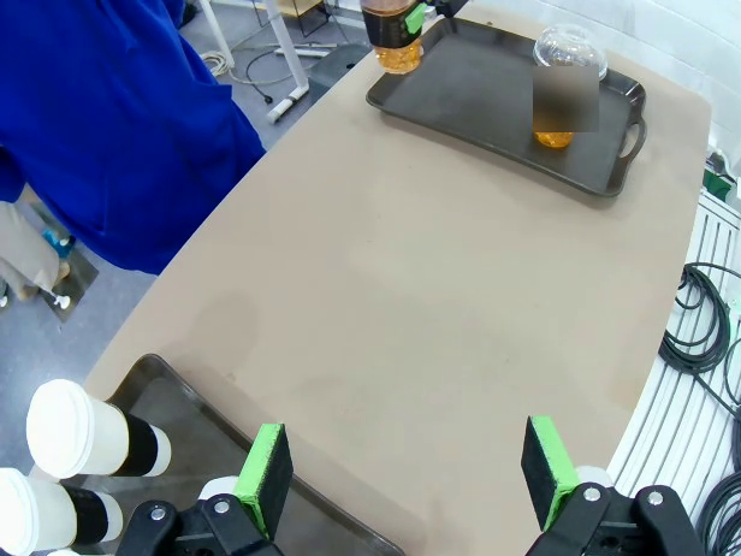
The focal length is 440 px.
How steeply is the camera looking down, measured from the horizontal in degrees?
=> 63
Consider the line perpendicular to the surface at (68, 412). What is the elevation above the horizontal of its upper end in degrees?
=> 78
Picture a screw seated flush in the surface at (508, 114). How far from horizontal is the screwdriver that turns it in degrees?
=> 89
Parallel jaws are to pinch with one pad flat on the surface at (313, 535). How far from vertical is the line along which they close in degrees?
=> 2
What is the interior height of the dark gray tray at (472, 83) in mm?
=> 22
